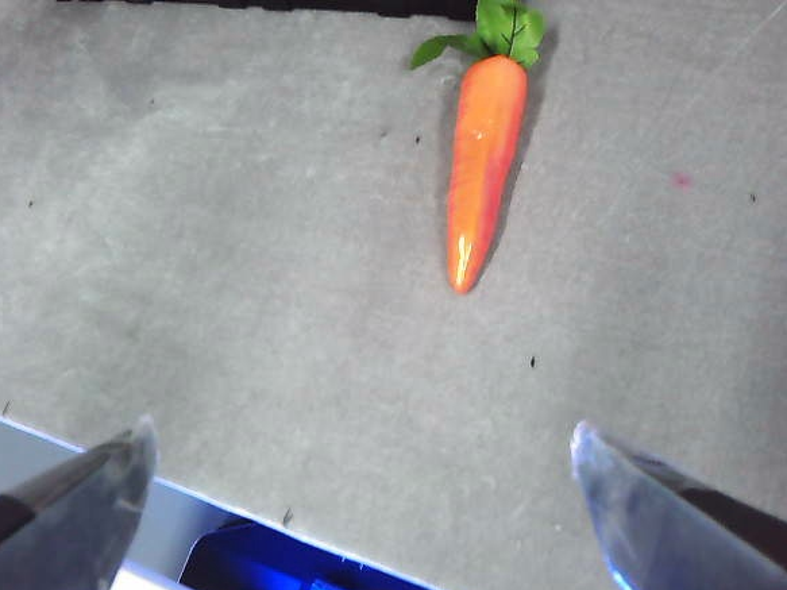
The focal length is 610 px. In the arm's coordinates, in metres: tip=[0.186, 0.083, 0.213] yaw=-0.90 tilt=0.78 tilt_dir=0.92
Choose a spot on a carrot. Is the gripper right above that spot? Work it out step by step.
Carrot: at (508, 37)
Going straight down, the gripper lands at: (455, 513)
Gap right in the image ≈ 0.046 m
Gap up in the image ≈ 0.272 m
Image right, in the arm's axes = (cos(yaw), sin(yaw)) = (cos(-0.90), sin(-0.90)) = (0.622, -0.783)
Image up, in the arm's axes = (-sin(yaw), cos(yaw)) = (0.783, 0.622)
Move = gap right × image right + gap up × image up = 0.046 × (0.622, -0.783) + 0.272 × (0.783, 0.622) = (0.242, 0.133) m
Target = tip + move = (0.186, 0.083) + (0.242, 0.133) = (0.428, 0.216) m
Distance to move = √(0.242² + 0.133²) = 0.276 m
Lined up (within 0.02 m)? 0.276 ≥ 0.02, so no
